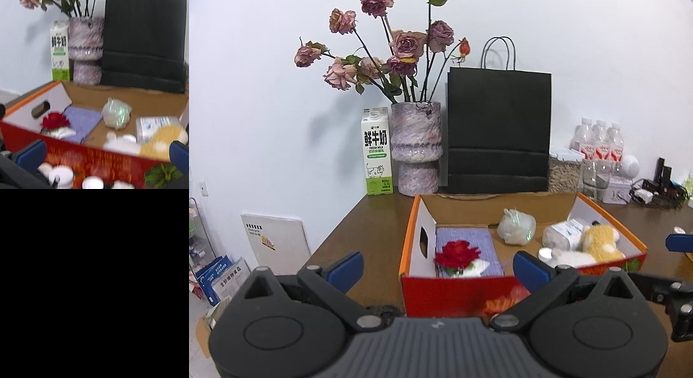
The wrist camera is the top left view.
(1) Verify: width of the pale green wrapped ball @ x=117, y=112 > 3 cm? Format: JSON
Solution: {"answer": true}
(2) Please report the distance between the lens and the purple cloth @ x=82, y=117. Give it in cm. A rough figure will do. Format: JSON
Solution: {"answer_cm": 44}
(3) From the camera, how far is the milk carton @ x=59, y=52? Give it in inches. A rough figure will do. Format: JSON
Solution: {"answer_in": 27}
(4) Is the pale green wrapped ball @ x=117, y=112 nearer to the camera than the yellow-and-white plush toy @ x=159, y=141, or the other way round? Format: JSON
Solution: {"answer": "yellow-and-white plush toy"}
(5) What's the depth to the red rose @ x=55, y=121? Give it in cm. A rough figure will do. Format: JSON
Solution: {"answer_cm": 36}
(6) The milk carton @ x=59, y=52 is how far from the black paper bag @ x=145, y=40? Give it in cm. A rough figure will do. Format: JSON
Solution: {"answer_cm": 33}
